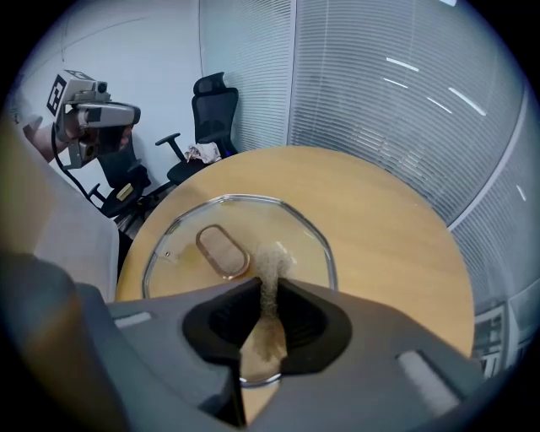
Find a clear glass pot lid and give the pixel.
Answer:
(238, 252)

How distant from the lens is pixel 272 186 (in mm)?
318

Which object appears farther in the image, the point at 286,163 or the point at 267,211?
the point at 286,163

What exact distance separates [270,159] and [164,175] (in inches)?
67.22

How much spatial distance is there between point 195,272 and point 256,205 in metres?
0.171

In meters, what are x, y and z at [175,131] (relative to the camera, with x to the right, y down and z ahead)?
(-1.137, -1.002, 1.136)

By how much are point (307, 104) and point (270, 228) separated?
761mm

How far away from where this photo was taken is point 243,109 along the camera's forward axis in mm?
865

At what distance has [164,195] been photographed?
1.369 metres

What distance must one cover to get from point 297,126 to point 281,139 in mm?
158

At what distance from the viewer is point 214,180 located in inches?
13.06

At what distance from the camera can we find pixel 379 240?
8.67 inches

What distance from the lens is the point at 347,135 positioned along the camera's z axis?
540 millimetres

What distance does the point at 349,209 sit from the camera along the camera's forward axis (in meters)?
0.277

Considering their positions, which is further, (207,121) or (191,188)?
(207,121)

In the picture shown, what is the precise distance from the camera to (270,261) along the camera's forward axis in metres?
0.112

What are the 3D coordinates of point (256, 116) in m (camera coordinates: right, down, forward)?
(-0.114, -0.770, 0.836)

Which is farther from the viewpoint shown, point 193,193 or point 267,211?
point 193,193
